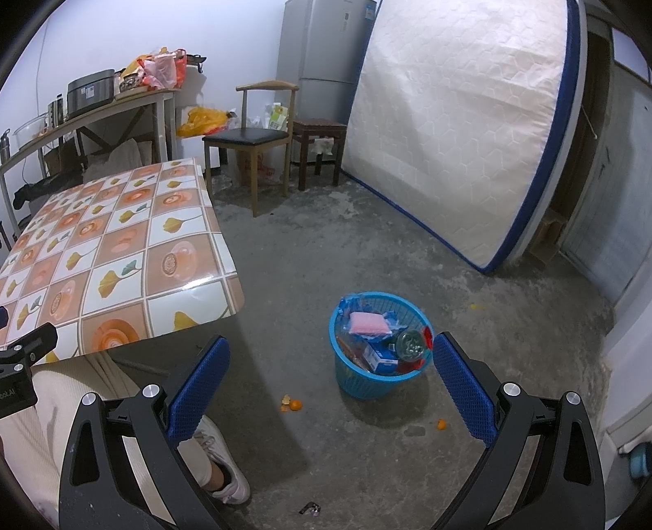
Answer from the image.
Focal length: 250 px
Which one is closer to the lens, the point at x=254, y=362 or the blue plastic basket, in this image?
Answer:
The blue plastic basket.
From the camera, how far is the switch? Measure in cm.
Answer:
I can't find the switch in this picture.
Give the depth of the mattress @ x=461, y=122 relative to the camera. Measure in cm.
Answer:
~97.0 cm.
